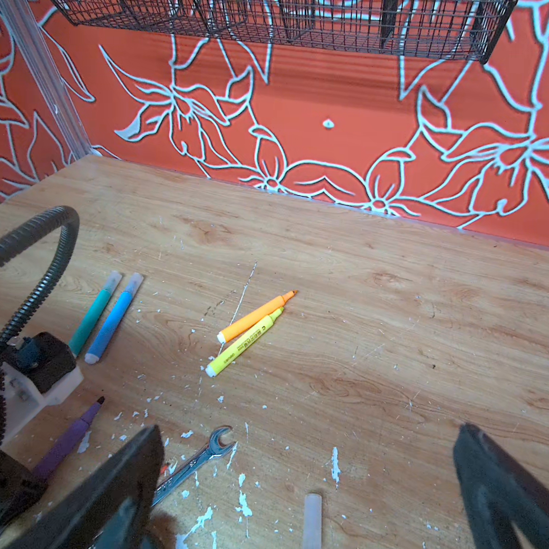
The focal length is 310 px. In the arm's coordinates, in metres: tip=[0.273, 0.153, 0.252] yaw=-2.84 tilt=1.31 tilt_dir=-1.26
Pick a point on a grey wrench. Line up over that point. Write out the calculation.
Grey wrench: pixel (196, 460)
Spot straight below the gripper: below the picture
Gap right in the picture ≈ -0.110 m
Gap up in the picture ≈ 0.070 m
Picture right, in the arm's axes = (cos(yaw), sin(yaw)) = (cos(-2.84), sin(-2.84)) = (-0.955, -0.297)
Picture up, in the arm's axes = (-sin(yaw), cos(yaw)) = (0.297, -0.955)
Move = gap right × picture right + gap up × picture up = -0.110 × (-0.955, -0.297) + 0.070 × (0.297, -0.955) = (0.126, -0.034) m
Goal = tip + move = (0.273, 0.153) + (0.126, -0.034) = (0.399, 0.119) m
Distance to move = √(0.126² + (-0.034)²) = 0.131 m
Lined up before the move (within 0.02 m)? 0.131 ≥ 0.02, so no
